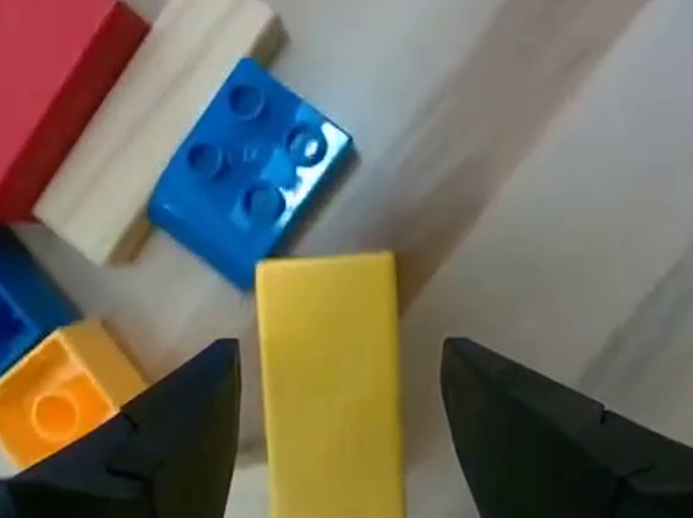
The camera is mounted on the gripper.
Sweeping your eyes across from the right edge, would the red block at (x=20, y=76) be seen after or before the midpoint?
Answer:
after
Which side of the red block at (x=20, y=76) do I put my fingers on to slide it farther from the gripper, right or left, in the camera view?
Answer:
right
If the wrist camera rolled 180 degrees about its lens axis, on which side of the wooden bar at (x=159, y=113) would the yellow block at (x=325, y=384) appear, right or left?
Answer:
left
Is the list [the yellow block at (x=325, y=384), the wooden bar at (x=159, y=113)] already sorted by image x from largest to smallest, with x growing rightward?
Answer:
yes
